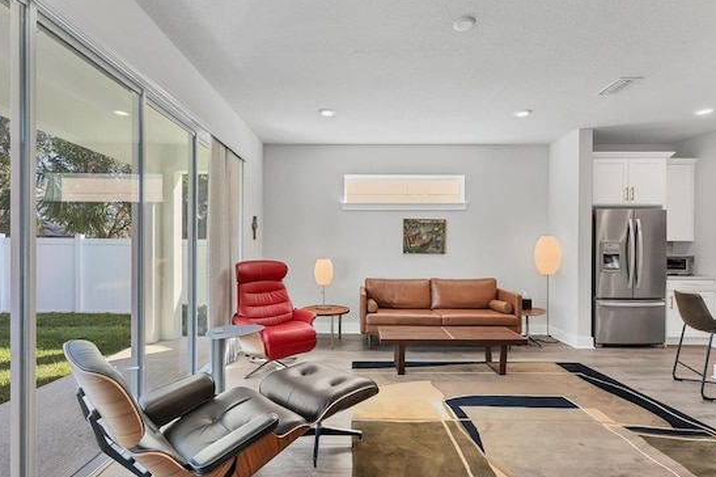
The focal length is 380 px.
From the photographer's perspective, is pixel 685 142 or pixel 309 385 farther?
pixel 685 142

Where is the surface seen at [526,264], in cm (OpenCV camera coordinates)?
(246, 38, 547)

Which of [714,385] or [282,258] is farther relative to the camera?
[282,258]

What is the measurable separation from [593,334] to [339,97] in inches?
167

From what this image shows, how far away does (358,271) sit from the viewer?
551 centimetres

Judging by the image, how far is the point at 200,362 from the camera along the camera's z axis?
369 centimetres

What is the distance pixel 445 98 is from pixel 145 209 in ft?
9.55

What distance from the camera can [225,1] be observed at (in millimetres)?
2323

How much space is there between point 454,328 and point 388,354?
89 cm

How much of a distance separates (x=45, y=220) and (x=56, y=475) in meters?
1.34

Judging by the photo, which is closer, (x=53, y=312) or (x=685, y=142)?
(x=53, y=312)

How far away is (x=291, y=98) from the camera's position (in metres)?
3.83

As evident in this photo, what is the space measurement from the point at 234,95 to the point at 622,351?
17.3 ft

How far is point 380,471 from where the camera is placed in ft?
6.67

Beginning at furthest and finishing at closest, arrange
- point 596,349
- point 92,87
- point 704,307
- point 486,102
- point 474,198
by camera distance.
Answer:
point 474,198 > point 596,349 > point 486,102 > point 704,307 > point 92,87

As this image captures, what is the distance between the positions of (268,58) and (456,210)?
135 inches

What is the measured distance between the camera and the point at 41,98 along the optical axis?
2.02 meters

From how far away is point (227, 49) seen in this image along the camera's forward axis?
9.43ft

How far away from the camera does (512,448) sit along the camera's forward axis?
228cm

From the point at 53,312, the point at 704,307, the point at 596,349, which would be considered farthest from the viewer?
the point at 596,349

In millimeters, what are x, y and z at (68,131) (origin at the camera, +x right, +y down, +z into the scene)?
(-1744, -640, 2292)

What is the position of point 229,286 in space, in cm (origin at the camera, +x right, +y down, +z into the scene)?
(-140, 53, 408)

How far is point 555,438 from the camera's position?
241 centimetres
